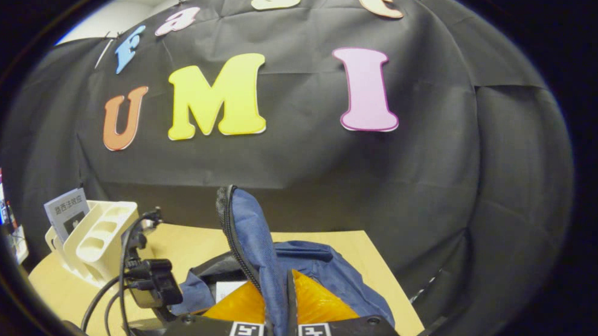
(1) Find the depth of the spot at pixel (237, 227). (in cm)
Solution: The depth is 11.9 cm.
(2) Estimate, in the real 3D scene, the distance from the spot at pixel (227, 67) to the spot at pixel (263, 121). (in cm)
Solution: The distance is about 25.5 cm.
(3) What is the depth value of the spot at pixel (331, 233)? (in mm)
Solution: About 601 mm.
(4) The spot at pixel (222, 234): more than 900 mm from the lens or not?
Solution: No
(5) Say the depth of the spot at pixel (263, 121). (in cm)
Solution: Looks like 54.8 cm.
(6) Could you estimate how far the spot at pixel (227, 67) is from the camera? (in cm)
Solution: Depth: 53.8 cm.
